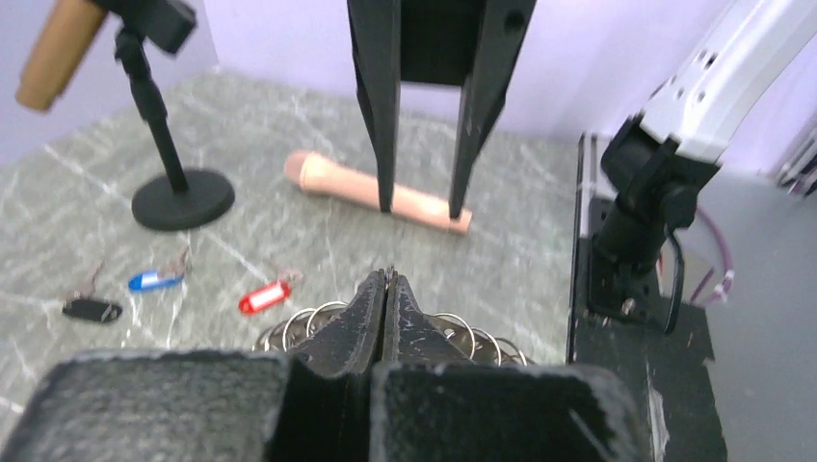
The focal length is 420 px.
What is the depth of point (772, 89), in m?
0.57
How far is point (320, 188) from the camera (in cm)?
50.5
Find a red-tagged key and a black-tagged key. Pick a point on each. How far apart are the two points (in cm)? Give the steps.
Red-tagged key: at (262, 298), depth ≈ 39.1 cm
Black-tagged key: at (100, 312), depth ≈ 36.9 cm
Difference in the image plane ≈ 13.9 cm
Depth difference = 39.1 - 36.9 = 2.2 cm
Straight-line distance = √(difference in the image plane² + depth difference²) = √(13.9² + 2.2²) = 14.1 cm
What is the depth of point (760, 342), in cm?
38.9
